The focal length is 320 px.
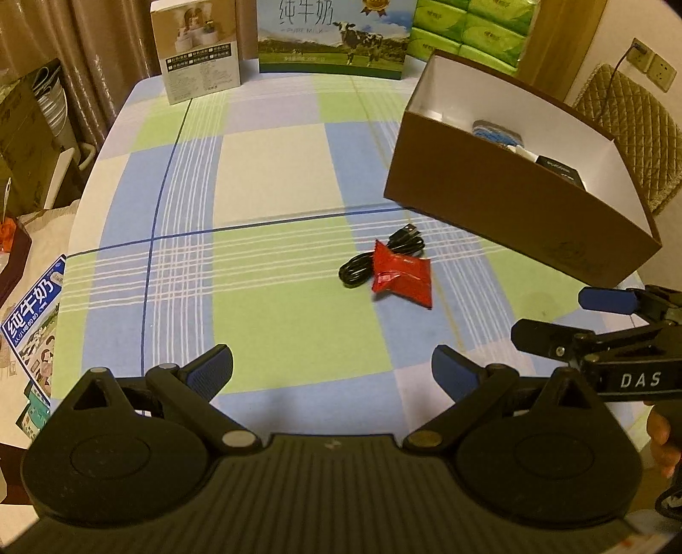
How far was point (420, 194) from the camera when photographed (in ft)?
1.075

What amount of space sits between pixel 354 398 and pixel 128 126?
1.717 ft

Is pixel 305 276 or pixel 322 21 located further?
pixel 322 21

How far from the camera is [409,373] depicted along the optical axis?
10.03 inches

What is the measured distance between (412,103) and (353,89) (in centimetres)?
24.2

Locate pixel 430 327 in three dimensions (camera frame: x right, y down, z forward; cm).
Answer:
(8.9, 5.1, 27.9)

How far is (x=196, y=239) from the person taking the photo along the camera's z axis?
0.310 meters

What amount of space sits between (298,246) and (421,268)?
0.122 m

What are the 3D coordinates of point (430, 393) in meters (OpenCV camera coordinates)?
(0.082, 0.103, 0.246)

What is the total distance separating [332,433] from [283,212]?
225 mm

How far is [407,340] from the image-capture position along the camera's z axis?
0.271m

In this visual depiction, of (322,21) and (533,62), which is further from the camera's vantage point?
(533,62)

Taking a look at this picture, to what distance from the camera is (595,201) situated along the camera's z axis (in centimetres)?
22.8

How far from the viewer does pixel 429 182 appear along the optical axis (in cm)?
30.8

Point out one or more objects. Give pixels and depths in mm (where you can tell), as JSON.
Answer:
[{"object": "coiled black USB cable", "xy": [407, 243]}, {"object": "open brown box", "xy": [511, 204], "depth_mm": 284}, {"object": "milk carton case", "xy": [336, 38], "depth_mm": 447}, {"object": "beige product box", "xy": [197, 51], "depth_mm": 378}, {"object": "quilted chair", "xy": [630, 127]}, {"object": "red foil packet", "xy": [403, 276], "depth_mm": 273}]

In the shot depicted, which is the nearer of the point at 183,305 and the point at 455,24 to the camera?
the point at 183,305

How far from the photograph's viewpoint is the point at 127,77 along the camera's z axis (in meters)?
1.031

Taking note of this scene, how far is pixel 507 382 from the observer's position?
80mm
